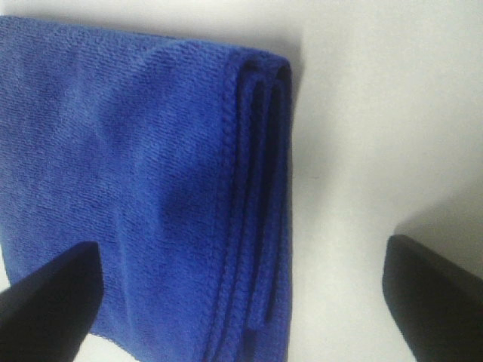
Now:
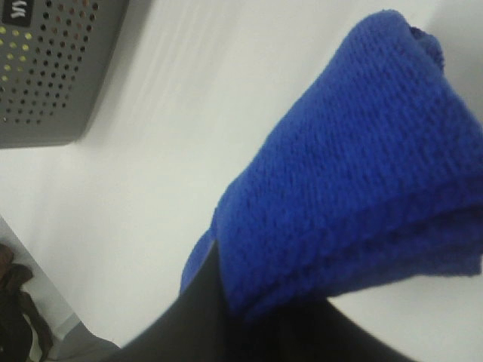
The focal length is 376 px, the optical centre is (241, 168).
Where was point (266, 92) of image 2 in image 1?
out of view
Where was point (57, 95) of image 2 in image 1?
out of view
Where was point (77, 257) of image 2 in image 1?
out of view
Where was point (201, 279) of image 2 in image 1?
on the gripper
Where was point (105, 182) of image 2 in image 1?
out of view
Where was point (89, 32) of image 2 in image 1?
out of view
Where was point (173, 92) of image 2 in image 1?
out of view
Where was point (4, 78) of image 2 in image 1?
out of view
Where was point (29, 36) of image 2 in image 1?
out of view
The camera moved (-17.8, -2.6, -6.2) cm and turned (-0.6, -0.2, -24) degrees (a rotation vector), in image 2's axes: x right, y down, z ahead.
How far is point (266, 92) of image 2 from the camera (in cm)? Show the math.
In image 1: out of view, so can't triangulate
Depth by eye ≈ 30.8 cm
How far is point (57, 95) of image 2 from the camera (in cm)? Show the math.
In image 1: out of view, so can't triangulate
Depth by eye ≈ 38.2 cm
